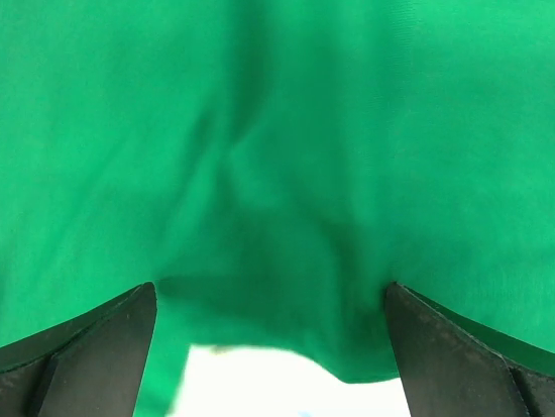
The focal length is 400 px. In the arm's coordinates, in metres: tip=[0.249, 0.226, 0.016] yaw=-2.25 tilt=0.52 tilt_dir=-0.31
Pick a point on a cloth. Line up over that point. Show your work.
Cloth: pixel (272, 159)
Where the gripper would land: (273, 285)
Offset right in the picture ≈ 0.000 m
Offset up in the picture ≈ 0.050 m
Picture right, in the arm's axes = (cos(yaw), sin(yaw)) = (cos(-2.25), sin(-2.25)) = (-0.628, -0.778)
Picture up, in the arm's axes = (-sin(yaw), cos(yaw)) = (0.778, -0.628)
Move = offset right × picture right + offset up × picture up = 0.000 × (-0.628, -0.778) + 0.050 × (0.778, -0.628) = (0.039, -0.031) m
Goal = tip + move = (0.249, 0.226) + (0.039, -0.031) = (0.288, 0.195) m
Length of the move = √(0.039² + (-0.031)²) = 0.050 m
Already lined up (within 0.02 m)? 0.050 ≥ 0.02, so no
